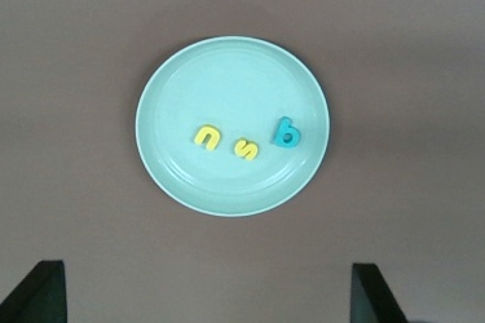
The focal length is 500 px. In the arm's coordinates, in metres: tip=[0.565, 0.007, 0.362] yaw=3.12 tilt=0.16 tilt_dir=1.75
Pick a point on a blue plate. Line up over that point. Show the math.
Blue plate: at (233, 114)
Going straight down, the gripper lands at: (220, 56)
Offset right in the picture: about 0.012 m
Offset up in the picture: about -0.063 m
Picture right, in the arm's axes = (cos(yaw), sin(yaw)) = (cos(3.12), sin(3.12)) = (-1.000, 0.022)
Picture up, in the arm's axes = (-sin(yaw), cos(yaw)) = (-0.022, -1.000)
Move = offset right * picture right + offset up * picture up = 0.012 * (-1.000, 0.022) + (-0.063) * (-0.022, -1.000) = (-0.011, 0.063) m
Target = tip + move = (0.565, 0.007) + (-0.011, 0.063) = (0.554, 0.070) m
Length of the move = sqrt((-0.011)^2 + 0.063^2) = 0.064 m
Lined up already (within 0.02 m)? 0.064 >= 0.02, so no
